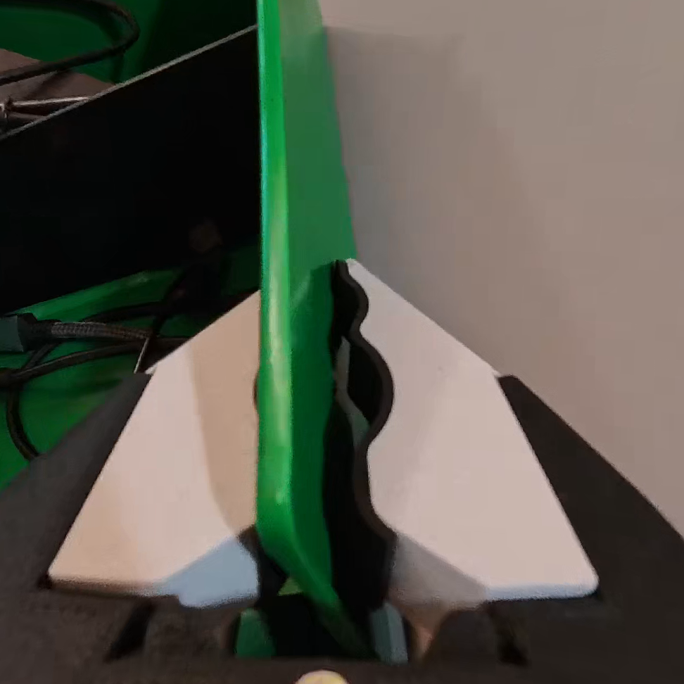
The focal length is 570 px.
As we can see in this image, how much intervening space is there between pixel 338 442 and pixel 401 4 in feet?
0.791

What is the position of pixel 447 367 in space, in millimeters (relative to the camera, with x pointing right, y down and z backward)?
(17, 4, -97)

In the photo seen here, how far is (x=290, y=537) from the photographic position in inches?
2.96

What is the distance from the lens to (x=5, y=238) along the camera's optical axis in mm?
207

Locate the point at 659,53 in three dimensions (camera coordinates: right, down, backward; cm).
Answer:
(11.2, -10.4, -20.1)

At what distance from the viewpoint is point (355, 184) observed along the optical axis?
0.730ft

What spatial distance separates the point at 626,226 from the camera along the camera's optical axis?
6.94 inches

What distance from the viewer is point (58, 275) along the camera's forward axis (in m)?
0.229

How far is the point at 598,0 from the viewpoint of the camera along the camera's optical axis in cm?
22.3

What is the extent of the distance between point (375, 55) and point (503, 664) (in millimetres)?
256

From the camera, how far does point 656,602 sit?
6.5cm

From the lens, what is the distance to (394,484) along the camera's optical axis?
0.077m

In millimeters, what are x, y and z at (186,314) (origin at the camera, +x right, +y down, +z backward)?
(-61, -12, -217)

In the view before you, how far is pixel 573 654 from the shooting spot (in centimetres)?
6.0
